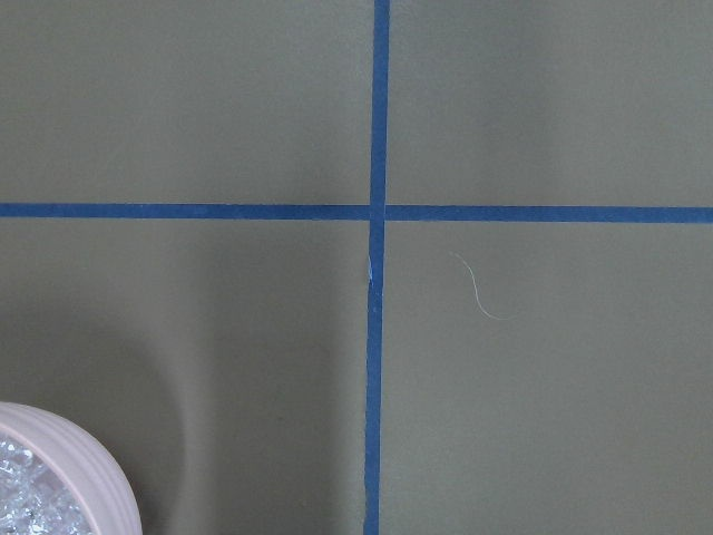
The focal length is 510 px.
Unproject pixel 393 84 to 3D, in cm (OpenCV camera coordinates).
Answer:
(2.4, -12.0, 33.9)

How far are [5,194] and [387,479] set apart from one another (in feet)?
1.085

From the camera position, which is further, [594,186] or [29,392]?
[29,392]

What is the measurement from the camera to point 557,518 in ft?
1.089

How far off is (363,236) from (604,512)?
0.235 metres

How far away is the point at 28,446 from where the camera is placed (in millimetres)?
258

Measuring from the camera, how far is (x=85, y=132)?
1.171ft

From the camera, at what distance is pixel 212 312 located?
1.149 feet

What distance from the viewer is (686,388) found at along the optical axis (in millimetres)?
325

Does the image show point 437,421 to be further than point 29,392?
No

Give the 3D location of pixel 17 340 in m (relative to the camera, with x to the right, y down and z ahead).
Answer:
(-0.240, 0.053, 0.362)

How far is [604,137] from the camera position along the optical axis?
328 millimetres

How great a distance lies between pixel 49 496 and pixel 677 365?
15.69 inches

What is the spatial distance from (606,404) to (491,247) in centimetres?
12.3

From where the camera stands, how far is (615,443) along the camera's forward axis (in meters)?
0.329

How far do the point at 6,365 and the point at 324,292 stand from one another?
23.3 centimetres

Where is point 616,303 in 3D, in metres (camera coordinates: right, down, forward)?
(0.165, 0.024, 0.328)

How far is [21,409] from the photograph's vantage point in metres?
0.294

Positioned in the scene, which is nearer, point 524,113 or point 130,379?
point 524,113

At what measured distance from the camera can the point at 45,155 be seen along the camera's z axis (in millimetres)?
360

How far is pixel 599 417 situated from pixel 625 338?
53 mm
